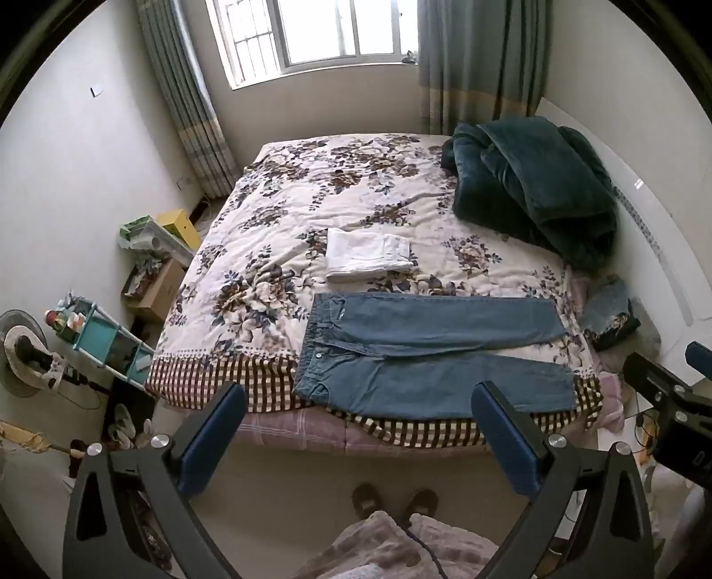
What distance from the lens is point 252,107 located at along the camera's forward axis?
1.611 metres

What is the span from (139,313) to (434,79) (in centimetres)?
247.1

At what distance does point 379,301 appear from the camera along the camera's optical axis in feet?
2.810

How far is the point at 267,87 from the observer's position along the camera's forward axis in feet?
4.866

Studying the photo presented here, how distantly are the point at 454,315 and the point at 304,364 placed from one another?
47.1cm

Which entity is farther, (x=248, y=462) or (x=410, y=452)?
(x=248, y=462)

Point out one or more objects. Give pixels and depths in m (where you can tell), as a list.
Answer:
- teal-and-white open shelf cart (107, 343)
- floral bedspread (312, 201): 1.222 m
- bundled dark green plush blanket (534, 187): 0.817 m
- folded white cloth (367, 256): 0.931 m
- open brown cardboard box (156, 285): 1.407 m
- pinkish fleece garment (378, 548)

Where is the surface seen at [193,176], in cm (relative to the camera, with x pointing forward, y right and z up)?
(197.7, -149.3, 112.6)

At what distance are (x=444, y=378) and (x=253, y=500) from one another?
3.314ft

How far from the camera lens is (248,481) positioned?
97.7 cm

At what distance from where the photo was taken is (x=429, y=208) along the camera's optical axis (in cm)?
112.1

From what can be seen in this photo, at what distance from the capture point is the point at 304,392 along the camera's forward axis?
2.249ft

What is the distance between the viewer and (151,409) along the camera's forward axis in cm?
119.9

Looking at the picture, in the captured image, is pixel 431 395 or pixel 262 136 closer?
pixel 431 395

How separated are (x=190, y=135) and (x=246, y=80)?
634 millimetres

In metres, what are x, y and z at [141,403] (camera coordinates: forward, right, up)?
(1.189, -1.319, -0.626)

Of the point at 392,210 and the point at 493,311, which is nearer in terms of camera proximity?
the point at 493,311

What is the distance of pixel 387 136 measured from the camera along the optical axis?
5.095 feet
